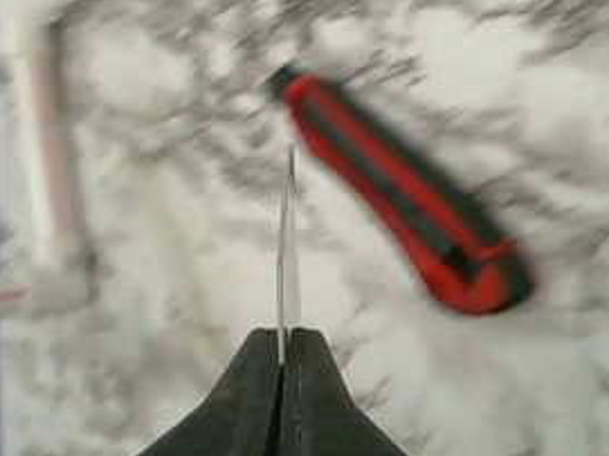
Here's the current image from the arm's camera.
range to the point at (580, 315) - 322 mm.
further back: the point at (574, 263) or the point at (342, 427) - The point at (574, 263).
which farther the point at (484, 454) or the point at (603, 189) - The point at (484, 454).
the point at (176, 167) camera distance - 504 mm.
depth reading for the point at (414, 232) - 353 mm.
range the point at (484, 454) to the point at (580, 315) - 77 mm.
